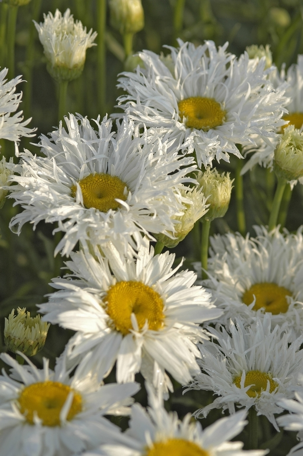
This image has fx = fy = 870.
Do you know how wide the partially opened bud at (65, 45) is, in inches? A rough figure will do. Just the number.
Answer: 1
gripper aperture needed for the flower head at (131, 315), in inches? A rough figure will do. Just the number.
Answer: 3
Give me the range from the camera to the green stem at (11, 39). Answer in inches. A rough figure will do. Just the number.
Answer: 20
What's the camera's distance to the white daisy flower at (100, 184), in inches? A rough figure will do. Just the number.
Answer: 17
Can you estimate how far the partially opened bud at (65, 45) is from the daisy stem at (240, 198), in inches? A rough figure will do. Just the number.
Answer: 6
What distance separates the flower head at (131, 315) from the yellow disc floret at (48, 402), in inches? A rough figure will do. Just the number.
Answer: 2
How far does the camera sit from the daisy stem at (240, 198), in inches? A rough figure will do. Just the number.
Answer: 21
